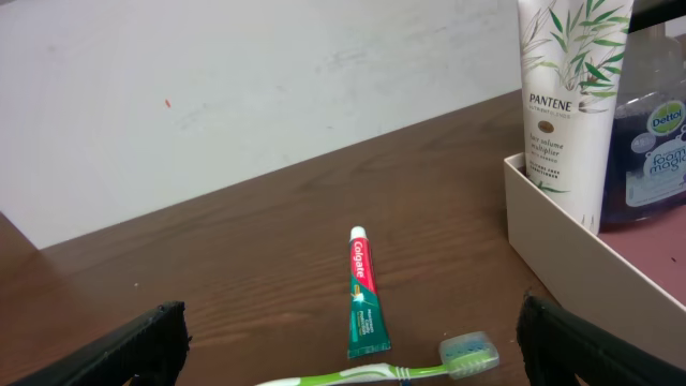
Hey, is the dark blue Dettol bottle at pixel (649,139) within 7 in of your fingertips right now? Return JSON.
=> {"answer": false}
